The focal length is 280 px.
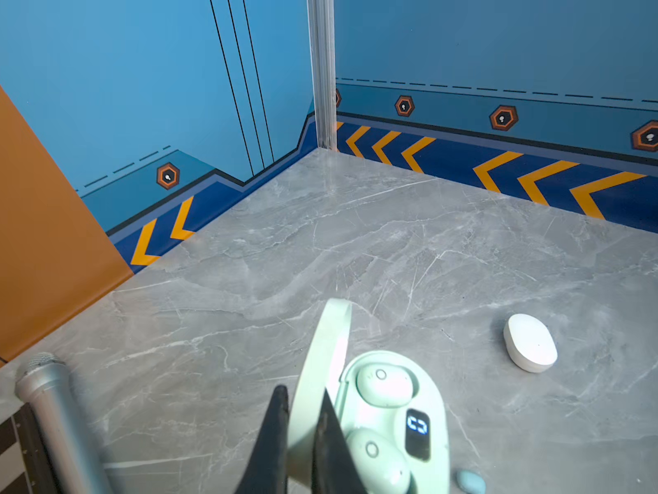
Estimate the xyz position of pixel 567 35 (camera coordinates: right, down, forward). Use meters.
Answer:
(0.361, -0.303, 0.459)

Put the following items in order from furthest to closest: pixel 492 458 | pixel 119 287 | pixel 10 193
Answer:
1. pixel 119 287
2. pixel 10 193
3. pixel 492 458

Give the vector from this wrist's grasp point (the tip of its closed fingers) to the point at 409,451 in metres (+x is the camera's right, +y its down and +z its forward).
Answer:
(0.037, 0.013, 0.001)

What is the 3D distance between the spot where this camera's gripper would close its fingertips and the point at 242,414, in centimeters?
26.1

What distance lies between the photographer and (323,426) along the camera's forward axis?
7.4 centimetres

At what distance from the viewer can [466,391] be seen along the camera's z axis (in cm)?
32.2

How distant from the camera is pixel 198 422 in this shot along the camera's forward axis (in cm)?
30.0

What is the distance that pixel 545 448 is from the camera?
28.7cm

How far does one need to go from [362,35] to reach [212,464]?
0.756 meters

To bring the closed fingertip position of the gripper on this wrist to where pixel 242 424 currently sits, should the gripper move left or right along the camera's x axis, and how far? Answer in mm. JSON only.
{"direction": "left", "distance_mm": 86}

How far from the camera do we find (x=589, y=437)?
29.3 centimetres

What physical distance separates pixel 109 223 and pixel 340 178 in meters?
0.463

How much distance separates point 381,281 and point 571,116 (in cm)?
42.1

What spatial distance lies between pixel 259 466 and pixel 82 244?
513 mm

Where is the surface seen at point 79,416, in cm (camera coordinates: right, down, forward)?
(-28.2, 17.9, 28.7)

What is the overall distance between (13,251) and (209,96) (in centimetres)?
37.9

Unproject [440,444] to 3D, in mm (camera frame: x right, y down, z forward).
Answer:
(36, 61, 98)

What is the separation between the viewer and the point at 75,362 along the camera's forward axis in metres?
0.350

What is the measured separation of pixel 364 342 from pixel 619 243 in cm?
42.2

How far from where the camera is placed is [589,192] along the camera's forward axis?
1.819ft

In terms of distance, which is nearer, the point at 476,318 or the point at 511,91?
the point at 476,318

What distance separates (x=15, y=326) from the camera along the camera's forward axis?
0.366 m

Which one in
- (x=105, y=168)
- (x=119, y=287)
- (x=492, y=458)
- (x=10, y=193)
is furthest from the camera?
(x=119, y=287)

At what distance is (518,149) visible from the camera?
0.577m

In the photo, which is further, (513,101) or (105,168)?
(513,101)

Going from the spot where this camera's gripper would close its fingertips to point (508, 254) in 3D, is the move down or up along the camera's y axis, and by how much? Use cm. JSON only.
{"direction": "up", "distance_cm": 3.9}

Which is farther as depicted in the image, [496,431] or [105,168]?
[105,168]
